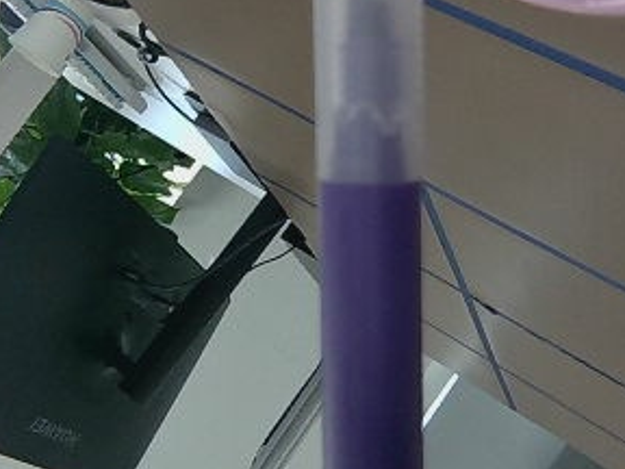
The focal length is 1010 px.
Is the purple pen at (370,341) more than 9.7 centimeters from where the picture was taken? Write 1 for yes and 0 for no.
1
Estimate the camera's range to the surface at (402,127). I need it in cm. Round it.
Around 14 centimeters.
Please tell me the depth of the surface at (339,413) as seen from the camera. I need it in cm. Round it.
The surface at (339,413) sits about 14 centimeters away.
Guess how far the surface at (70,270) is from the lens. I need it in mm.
It's about 1100 millimeters away.
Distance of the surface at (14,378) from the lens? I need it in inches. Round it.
Somewhere near 43 inches.
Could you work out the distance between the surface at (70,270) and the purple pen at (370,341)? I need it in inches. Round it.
roughly 39 inches
